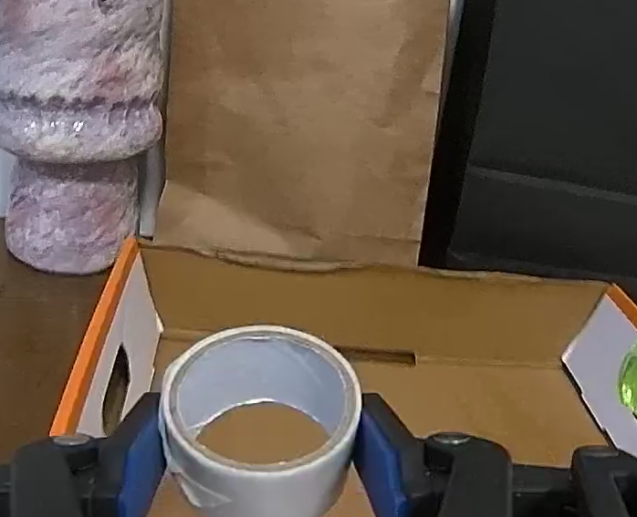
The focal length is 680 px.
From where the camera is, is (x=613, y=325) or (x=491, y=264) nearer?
(x=613, y=325)

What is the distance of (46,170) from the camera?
1.522 feet

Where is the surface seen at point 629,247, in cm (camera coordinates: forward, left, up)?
(48.2, -23.7, 0.7)

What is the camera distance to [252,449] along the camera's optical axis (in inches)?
14.22

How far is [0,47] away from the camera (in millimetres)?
421

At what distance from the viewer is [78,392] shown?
26.7cm

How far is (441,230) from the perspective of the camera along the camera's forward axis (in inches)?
19.82

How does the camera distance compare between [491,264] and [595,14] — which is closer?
[595,14]

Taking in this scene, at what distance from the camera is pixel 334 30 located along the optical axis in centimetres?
47.2

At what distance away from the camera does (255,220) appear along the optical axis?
52.3cm

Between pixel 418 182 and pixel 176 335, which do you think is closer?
pixel 176 335

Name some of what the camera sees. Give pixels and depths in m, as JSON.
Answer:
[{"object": "brown paper bag", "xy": [305, 99], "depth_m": 0.488}, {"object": "black paper bag", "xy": [624, 108], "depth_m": 0.443}, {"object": "open cardboard box", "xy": [451, 327], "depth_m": 0.455}]

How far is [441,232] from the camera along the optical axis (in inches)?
19.79

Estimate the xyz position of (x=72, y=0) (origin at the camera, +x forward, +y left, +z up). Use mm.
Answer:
(400, 158, 168)

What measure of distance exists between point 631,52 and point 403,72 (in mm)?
168

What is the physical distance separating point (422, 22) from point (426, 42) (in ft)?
0.050

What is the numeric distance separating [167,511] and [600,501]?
263 millimetres

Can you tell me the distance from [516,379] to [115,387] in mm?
274
